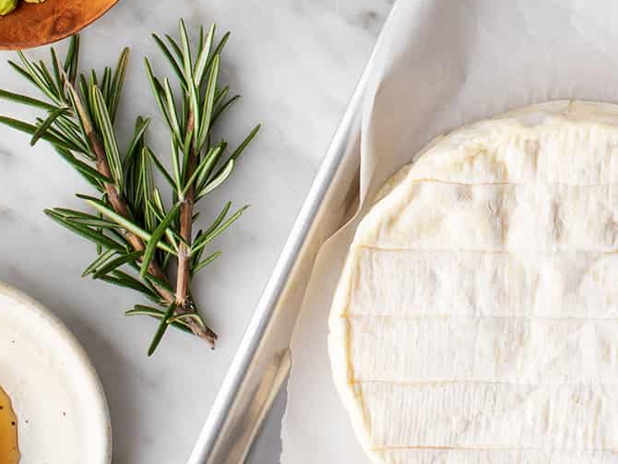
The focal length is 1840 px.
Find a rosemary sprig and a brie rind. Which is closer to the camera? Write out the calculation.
Rosemary sprig: at (135, 170), depth ≈ 54.6 cm
Brie rind: at (566, 329), depth ≈ 48.0 cm
Compare the depths: 48.0 < 54.6
Answer: brie rind
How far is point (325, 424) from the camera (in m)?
0.503
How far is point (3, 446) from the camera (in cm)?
54.8
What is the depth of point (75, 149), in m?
0.538
